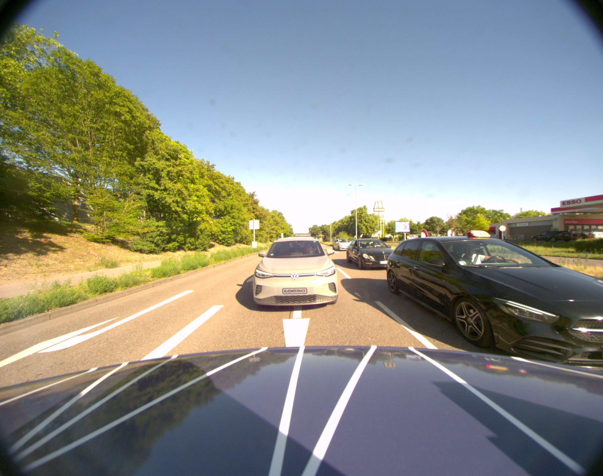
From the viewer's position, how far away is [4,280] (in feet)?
23.8

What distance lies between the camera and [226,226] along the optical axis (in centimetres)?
2829

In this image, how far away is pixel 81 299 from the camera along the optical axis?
5.67 meters

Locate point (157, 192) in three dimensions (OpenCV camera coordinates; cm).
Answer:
(-958, -314, 1395)

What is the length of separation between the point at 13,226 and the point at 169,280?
32.6 ft

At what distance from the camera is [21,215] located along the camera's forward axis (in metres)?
11.2

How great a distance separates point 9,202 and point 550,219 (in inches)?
2361

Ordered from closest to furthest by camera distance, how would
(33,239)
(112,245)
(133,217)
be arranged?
(33,239) < (112,245) < (133,217)

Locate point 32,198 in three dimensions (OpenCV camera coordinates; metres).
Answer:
(-12.14, -1.89, 9.50)

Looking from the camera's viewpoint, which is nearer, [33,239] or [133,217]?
[33,239]

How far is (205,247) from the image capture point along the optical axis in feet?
70.0

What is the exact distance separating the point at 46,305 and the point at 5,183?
416 inches

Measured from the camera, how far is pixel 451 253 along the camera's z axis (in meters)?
3.83

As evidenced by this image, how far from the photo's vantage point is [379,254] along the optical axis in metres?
9.81

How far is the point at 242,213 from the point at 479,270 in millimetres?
29909

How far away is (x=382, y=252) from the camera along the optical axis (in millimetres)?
10017

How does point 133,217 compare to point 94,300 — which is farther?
point 133,217

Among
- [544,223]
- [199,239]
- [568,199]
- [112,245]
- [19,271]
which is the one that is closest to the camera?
[19,271]

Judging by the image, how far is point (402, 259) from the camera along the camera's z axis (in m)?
5.27

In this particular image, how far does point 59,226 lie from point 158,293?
30.8ft

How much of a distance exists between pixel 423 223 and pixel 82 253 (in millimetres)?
71436

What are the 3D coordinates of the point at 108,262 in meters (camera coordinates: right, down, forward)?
(-9.94, 1.15, 10.85)

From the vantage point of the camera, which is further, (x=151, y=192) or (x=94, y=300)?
(x=151, y=192)
